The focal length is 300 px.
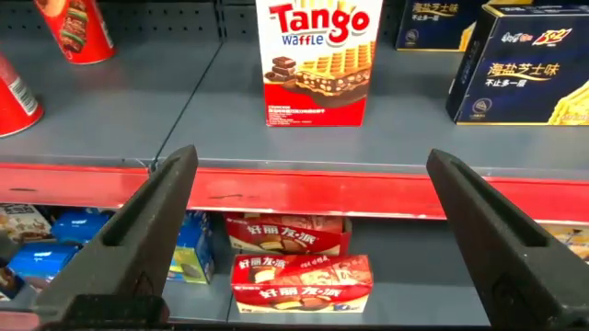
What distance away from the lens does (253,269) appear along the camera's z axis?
1.654 feet

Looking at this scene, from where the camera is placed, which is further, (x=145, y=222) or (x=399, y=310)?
(x=399, y=310)

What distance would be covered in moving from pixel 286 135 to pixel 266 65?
69 millimetres

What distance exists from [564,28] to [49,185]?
470mm

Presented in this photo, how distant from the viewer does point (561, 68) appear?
26.2 cm

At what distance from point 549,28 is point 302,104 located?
210 millimetres

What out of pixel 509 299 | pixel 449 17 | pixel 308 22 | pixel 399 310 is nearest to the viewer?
pixel 509 299

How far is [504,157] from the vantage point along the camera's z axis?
26.7 centimetres

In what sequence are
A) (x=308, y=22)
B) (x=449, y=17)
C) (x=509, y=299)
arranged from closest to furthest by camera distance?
(x=509, y=299), (x=308, y=22), (x=449, y=17)

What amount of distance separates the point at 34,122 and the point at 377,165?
35.6 centimetres

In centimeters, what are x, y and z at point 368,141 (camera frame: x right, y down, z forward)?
(7.1, -2.3, 28.6)

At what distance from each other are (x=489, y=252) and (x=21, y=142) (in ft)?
1.272

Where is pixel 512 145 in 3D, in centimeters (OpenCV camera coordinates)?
(20.4, -1.8, 27.8)

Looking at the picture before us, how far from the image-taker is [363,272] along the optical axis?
0.496 metres

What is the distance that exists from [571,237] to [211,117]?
2.145 ft

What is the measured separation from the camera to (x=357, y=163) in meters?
0.263

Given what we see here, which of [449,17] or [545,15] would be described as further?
[449,17]

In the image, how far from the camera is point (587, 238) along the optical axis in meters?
0.538

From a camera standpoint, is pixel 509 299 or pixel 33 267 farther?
pixel 33 267

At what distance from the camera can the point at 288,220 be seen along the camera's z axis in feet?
1.852

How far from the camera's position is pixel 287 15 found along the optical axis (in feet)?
0.758

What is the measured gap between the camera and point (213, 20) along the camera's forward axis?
0.453 metres

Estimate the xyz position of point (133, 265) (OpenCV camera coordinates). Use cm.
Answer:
(-3.8, 2.4, 7.1)
